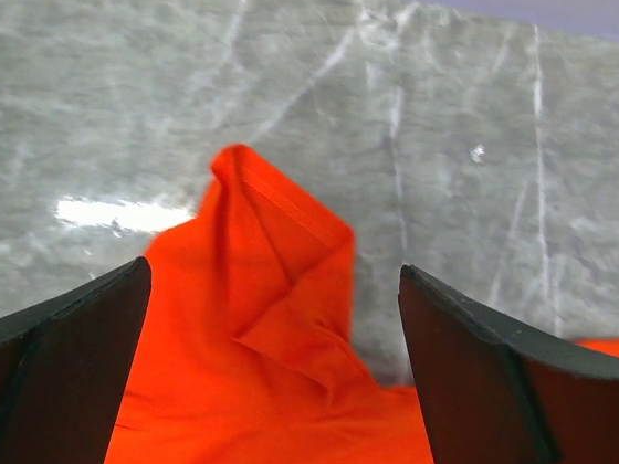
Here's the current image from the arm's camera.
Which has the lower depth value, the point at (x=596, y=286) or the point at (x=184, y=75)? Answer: The point at (x=184, y=75)
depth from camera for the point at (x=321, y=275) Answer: About 26.2 centimetres
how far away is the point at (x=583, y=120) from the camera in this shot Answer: About 29.5 centimetres
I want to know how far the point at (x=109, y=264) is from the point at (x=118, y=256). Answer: About 0.7 centimetres
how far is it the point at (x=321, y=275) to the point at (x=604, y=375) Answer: About 20.7 centimetres
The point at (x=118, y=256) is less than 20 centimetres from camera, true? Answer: No
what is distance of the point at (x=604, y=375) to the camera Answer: About 5.8 centimetres
